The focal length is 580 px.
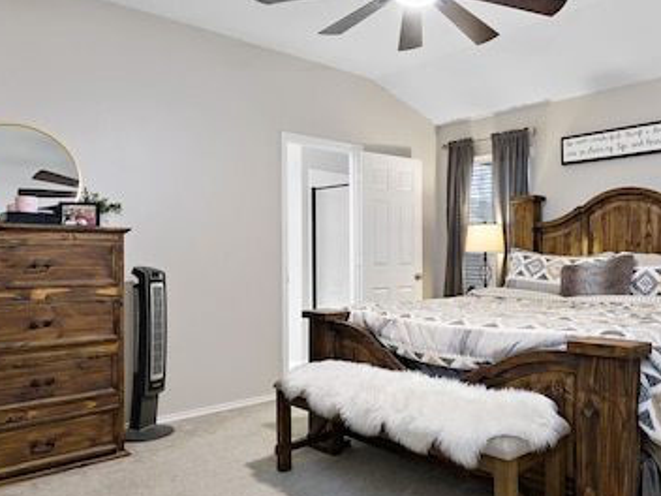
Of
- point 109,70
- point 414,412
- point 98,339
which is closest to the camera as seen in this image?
point 414,412

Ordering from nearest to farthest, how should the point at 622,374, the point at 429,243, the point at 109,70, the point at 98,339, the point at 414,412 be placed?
the point at 622,374
the point at 414,412
the point at 98,339
the point at 109,70
the point at 429,243

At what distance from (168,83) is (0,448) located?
2.48m

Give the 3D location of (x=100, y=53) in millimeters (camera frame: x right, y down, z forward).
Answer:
(-1445, -1251, 4104)

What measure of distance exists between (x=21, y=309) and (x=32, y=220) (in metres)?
0.48

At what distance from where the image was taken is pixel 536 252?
15.4 ft

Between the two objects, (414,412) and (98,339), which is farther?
(98,339)

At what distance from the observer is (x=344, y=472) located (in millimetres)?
3042

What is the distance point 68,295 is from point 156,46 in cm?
189

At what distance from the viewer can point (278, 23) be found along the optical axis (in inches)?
169

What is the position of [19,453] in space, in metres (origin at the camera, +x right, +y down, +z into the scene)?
(-1.55, 1.05, 3.25)

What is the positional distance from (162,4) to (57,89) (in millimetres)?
868

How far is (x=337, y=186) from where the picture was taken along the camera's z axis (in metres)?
6.40

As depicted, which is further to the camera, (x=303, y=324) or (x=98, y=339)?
(x=303, y=324)

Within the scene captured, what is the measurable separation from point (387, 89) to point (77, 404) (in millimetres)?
3709

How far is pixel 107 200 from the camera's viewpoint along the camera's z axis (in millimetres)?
4077

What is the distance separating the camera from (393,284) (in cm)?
541

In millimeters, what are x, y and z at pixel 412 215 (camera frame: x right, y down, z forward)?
(806, -315, 5578)

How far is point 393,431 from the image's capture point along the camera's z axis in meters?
2.35

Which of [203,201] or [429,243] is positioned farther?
[429,243]

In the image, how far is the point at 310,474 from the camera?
10.0 feet

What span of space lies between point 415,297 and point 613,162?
221cm

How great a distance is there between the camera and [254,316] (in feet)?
15.4
